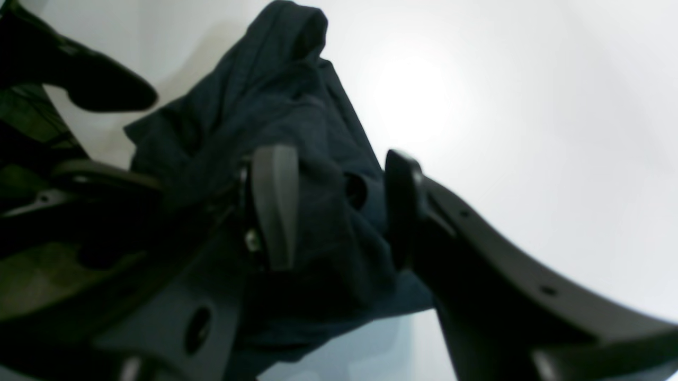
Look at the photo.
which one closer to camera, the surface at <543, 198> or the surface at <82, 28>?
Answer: The surface at <543, 198>
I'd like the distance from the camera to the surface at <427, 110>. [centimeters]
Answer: 21.3 cm
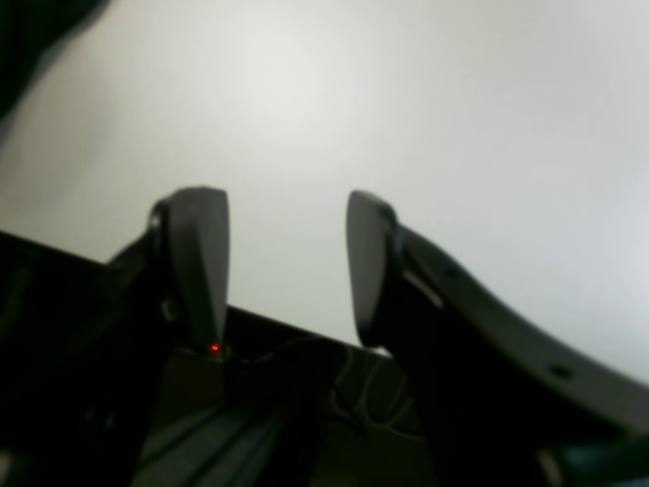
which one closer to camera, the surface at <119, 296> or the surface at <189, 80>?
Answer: The surface at <119, 296>
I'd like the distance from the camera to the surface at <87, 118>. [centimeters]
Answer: 21.8 cm
